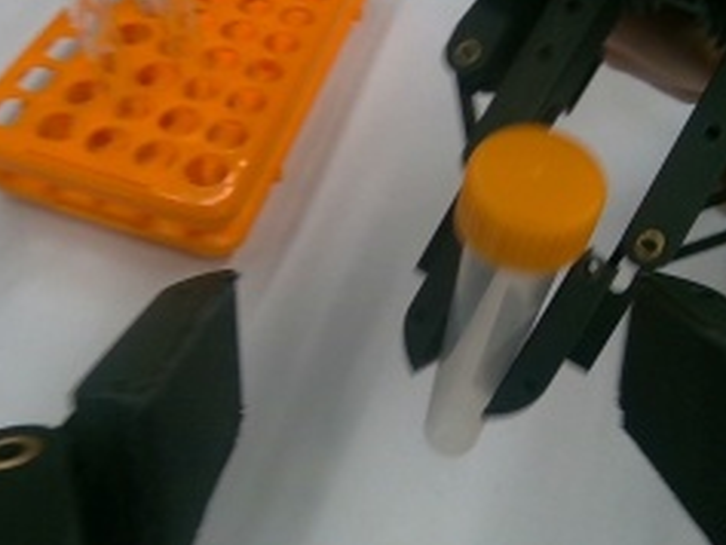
### depth from camera for the tube at (506,286)
[metres] Return JSON.
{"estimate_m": 0.108}

### Say how far the tube at (506,286) is from the spot at pixel (516,111). [metres] Return JSON.
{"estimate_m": 0.048}

### Tell me the distance from the viewpoint to the spot at pixel (304,436). [metres] Return JSON.
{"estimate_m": 0.272}

### What's the distance from my viewpoint to the spot at pixel (522,509) (metres)? Return JSON.
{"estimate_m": 0.265}

